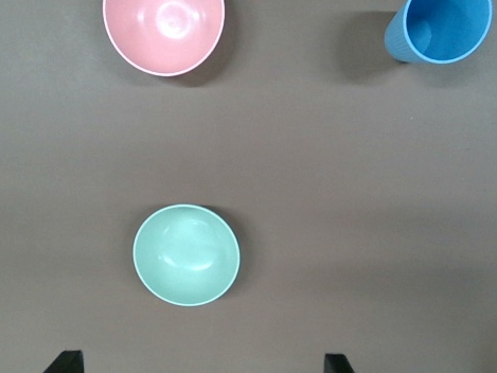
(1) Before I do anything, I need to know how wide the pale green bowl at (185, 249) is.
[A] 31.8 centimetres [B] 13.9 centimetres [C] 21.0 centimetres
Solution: B
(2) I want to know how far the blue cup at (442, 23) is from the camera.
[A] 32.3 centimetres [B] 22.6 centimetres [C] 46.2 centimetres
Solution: C
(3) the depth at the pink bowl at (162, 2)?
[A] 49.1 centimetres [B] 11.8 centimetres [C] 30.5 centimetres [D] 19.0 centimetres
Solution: A
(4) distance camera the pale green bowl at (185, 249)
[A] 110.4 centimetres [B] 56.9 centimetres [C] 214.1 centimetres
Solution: B
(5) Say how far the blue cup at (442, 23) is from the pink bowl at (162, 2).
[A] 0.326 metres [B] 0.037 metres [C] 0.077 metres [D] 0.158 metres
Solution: A
